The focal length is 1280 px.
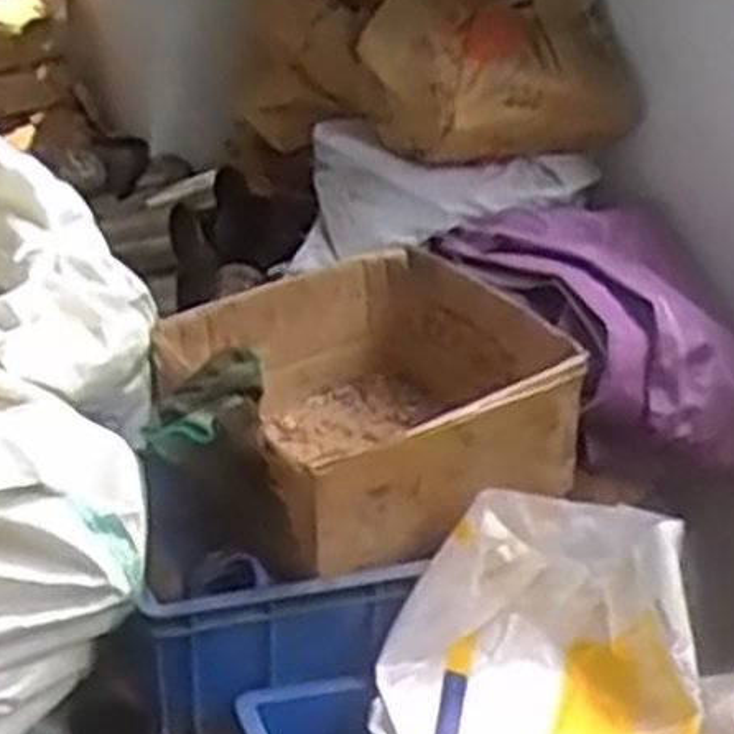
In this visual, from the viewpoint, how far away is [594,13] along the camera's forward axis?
168.4 cm

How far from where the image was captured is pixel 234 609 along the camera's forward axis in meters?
1.042

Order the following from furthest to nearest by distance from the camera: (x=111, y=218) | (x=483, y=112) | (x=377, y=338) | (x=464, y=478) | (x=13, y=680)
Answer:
(x=111, y=218) → (x=483, y=112) → (x=377, y=338) → (x=464, y=478) → (x=13, y=680)

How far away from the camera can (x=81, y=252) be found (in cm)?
118.2

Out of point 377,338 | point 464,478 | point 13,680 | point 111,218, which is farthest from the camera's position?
point 111,218

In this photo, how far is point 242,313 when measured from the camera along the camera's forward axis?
4.106ft

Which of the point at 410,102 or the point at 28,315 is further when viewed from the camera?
the point at 410,102

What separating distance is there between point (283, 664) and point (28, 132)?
1.286m

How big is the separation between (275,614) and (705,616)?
0.640m

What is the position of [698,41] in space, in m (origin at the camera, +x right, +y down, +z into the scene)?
(0.401, -0.393, 1.595)

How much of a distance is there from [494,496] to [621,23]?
2.783 feet

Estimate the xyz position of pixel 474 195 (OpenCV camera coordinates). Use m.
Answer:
(0.130, -0.207, 1.568)

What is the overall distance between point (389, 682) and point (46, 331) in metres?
0.416

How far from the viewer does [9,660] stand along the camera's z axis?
971mm

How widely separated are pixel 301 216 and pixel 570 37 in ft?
1.372

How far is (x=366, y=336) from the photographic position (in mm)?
1309

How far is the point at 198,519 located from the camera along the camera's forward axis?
3.607 feet

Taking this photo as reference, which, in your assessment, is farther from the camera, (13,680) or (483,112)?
(483,112)

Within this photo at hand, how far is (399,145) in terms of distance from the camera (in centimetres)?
160.0

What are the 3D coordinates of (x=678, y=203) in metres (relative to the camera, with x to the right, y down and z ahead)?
(0.389, -0.204, 1.632)

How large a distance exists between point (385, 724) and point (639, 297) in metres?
0.487

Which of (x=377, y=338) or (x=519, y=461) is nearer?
(x=519, y=461)

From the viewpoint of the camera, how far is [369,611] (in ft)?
3.531
